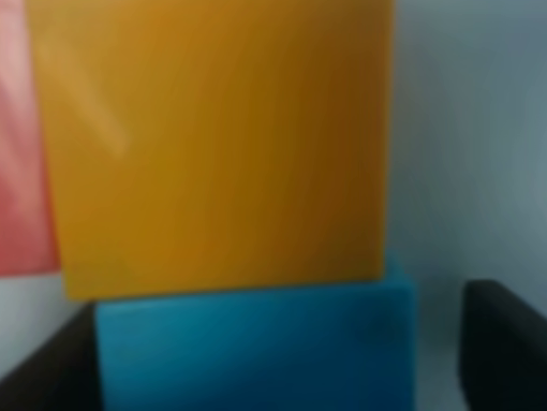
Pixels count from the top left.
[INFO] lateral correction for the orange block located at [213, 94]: Left
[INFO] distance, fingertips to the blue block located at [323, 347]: 0.8 in
